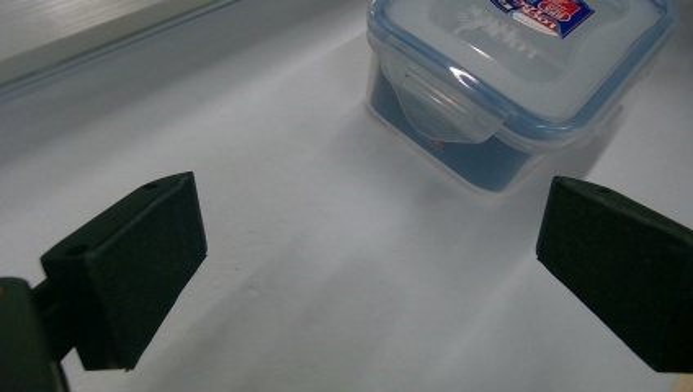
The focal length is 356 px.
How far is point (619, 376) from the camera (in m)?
0.122
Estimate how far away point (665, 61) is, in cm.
22.4
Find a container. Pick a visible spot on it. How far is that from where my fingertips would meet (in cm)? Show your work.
Where the fingertips would meet: at (378, 202), depth ≈ 11.2 cm
Container: at (523, 77), depth ≈ 12.2 cm
Ahead = object depth - fingertip depth = 12.2 - 11.2 = 1.0 cm
Right of the fingertips ≈ 5.1 cm
Down from the fingertips ≈ -4.3 cm
Straight-line distance = √(ahead² + right² + down²) = √(1.0² + 5.1² + (-4.3)²) = 6.7 cm
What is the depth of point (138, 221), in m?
0.068
